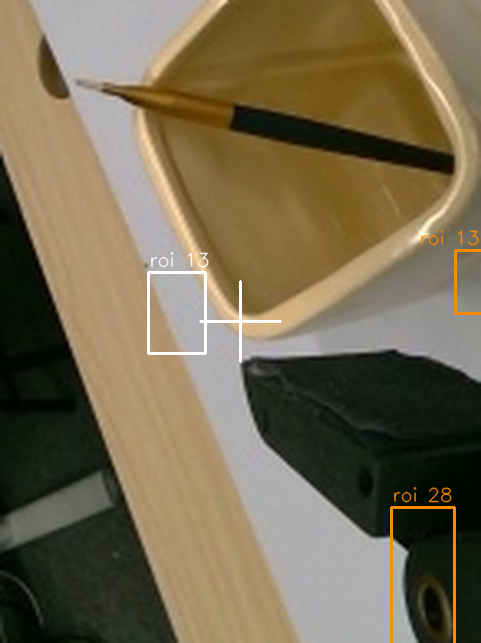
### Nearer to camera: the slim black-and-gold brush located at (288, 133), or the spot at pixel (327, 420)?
spot at pixel (327, 420)

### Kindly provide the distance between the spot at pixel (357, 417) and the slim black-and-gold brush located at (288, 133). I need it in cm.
12.9

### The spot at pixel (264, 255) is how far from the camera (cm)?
20.5

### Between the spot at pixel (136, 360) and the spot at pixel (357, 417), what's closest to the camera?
spot at pixel (357, 417)

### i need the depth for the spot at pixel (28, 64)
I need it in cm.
44.0

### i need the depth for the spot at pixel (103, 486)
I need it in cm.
140.9

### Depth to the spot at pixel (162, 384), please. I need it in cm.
39.9

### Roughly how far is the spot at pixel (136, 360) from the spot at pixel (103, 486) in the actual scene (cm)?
105.3

